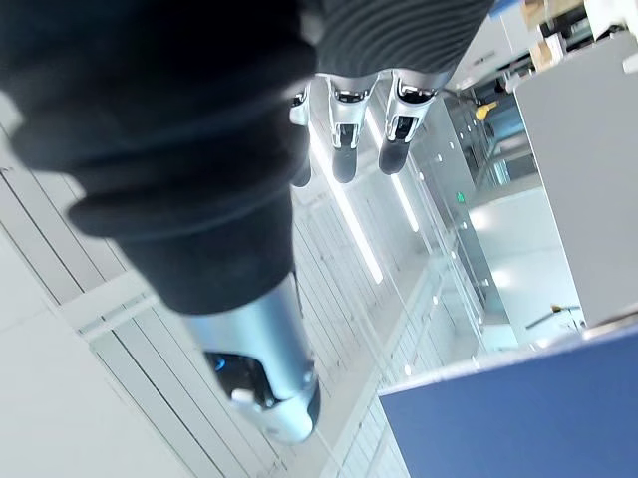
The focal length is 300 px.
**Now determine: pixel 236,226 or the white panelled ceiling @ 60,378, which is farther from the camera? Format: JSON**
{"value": "white panelled ceiling @ 60,378"}

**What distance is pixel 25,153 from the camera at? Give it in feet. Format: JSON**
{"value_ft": 0.2}

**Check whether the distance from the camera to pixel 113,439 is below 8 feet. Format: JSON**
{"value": true}

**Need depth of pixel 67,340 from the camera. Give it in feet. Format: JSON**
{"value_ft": 5.6}

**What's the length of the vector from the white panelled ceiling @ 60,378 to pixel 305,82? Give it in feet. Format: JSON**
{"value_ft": 7.3}

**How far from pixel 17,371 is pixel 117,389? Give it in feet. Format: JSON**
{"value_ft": 1.6}

